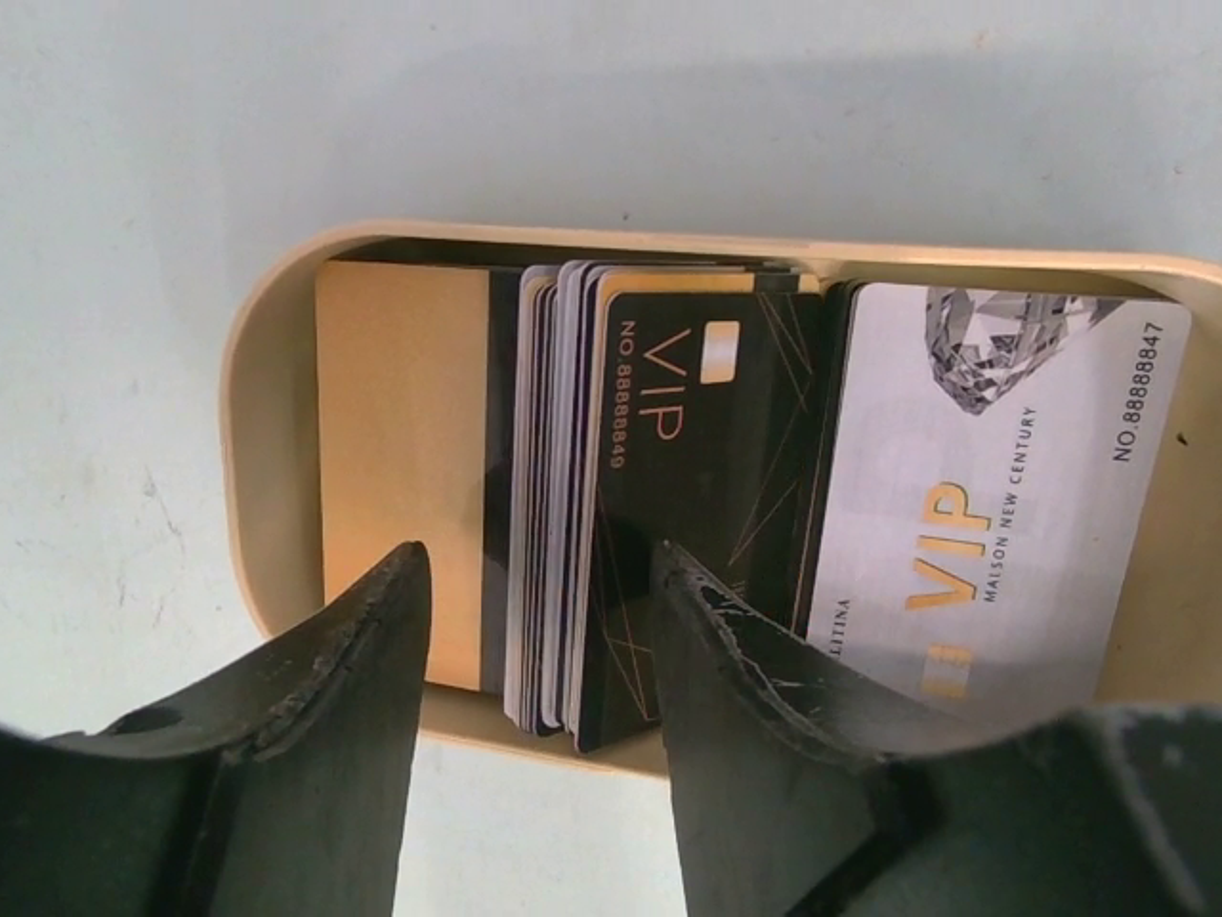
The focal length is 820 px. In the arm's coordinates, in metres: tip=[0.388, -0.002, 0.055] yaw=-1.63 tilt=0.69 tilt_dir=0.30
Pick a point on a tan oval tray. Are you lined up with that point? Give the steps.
Tan oval tray: pixel (256, 383)
Going straight down, the gripper lands at: (537, 559)
Error right in the image ≈ -0.058 m
Error up in the image ≈ 0.030 m
Image right, in the arm's axes = (cos(yaw), sin(yaw)) = (cos(-1.63), sin(-1.63)) = (-0.059, -0.998)
Image up, in the arm's axes = (-sin(yaw), cos(yaw)) = (0.998, -0.059)
Move = error right × image right + error up × image up = -0.058 × (-0.059, -0.998) + 0.030 × (0.998, -0.059) = (0.033, 0.056) m
New position = tip + move = (0.388, -0.002) + (0.033, 0.056) = (0.421, 0.054) m
Length of the move = √(0.033² + 0.056²) = 0.065 m
Lined up (within 0.02 m)? 0.065 ≥ 0.02, so no
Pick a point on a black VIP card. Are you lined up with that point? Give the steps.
Black VIP card: pixel (697, 423)
Going straight down, the gripper lands at: (537, 559)
Error right in the image ≈ 0.027 m
Error up in the image ≈ 0.025 m
Image right, in the arm's axes = (cos(yaw), sin(yaw)) = (cos(-1.63), sin(-1.63)) = (-0.059, -0.998)
Image up, in the arm's axes = (-sin(yaw), cos(yaw)) = (0.998, -0.059)
Move = error right × image right + error up × image up = 0.027 × (-0.059, -0.998) + 0.025 × (0.998, -0.059) = (0.023, -0.028) m
New position = tip + move = (0.388, -0.002) + (0.023, -0.028) = (0.411, -0.030) m
Length of the move = √(0.023² + (-0.028)²) = 0.036 m
Lined up (within 0.02 m)? 0.036 ≥ 0.02, so no
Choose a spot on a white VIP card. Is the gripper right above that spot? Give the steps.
White VIP card: pixel (993, 461)
Going straight down, the gripper lands at: (537, 559)
Error right in the image ≈ 0.080 m
Error up in the image ≈ 0.017 m
Image right, in the arm's axes = (cos(yaw), sin(yaw)) = (cos(-1.63), sin(-1.63)) = (-0.059, -0.998)
Image up, in the arm's axes = (-sin(yaw), cos(yaw)) = (0.998, -0.059)
Move = error right × image right + error up × image up = 0.080 × (-0.059, -0.998) + 0.017 × (0.998, -0.059) = (0.012, -0.081) m
New position = tip + move = (0.388, -0.002) + (0.012, -0.081) = (0.400, -0.083) m
Length of the move = √(0.012² + (-0.081)²) = 0.082 m
Lined up (within 0.02 m)? 0.082 ≥ 0.02, so no
